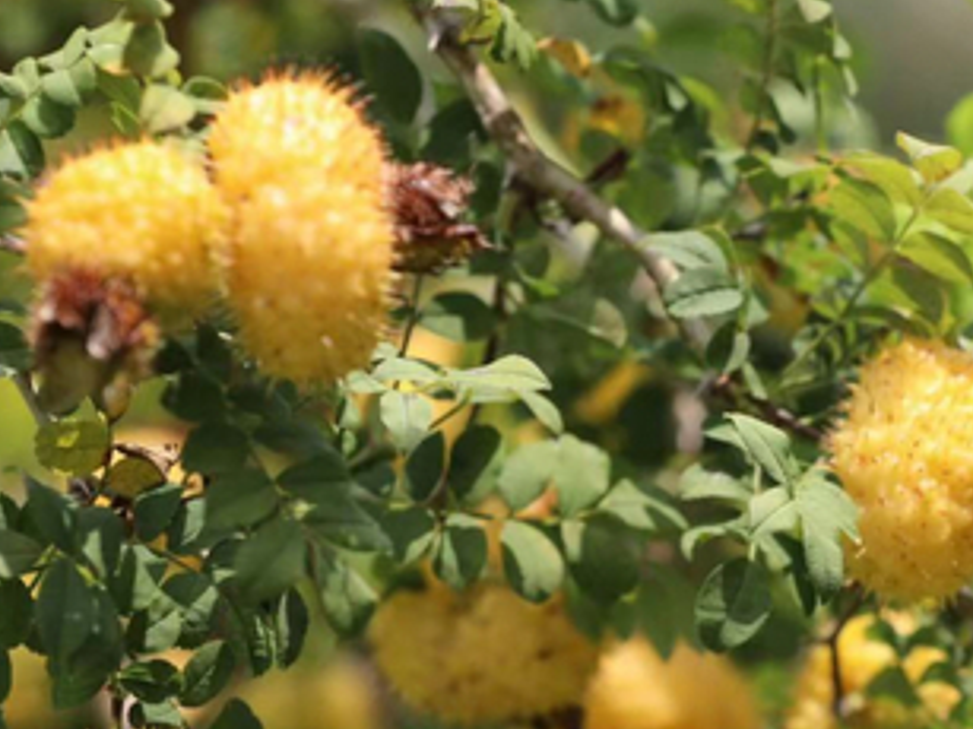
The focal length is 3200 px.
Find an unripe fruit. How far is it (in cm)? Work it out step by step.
Location: (305, 226)
Edge pixels: (286, 77), (324, 381)
Size in pixels = sqrt((324 - 286)**2 + (381 - 77)**2) = 306 px
Real size ~ 3.9 cm
Distance = focal length * real size / size in pixels = 3200 * 3.9 / 306 = 40.8 cm
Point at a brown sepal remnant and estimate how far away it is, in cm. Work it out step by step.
Location: (90, 340)
Edge pixels: (87, 397), (93, 274)
Size in pixels = sqrt((93 - 87)**2 + (397 - 274)**2) = 123 px
Real size ~ 1.5 cm
Distance = focal length * real size / size in pixels = 3200 * 1.5 / 123 = 39.0 cm
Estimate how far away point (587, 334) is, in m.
0.489
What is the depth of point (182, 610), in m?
0.429
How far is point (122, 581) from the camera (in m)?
0.425
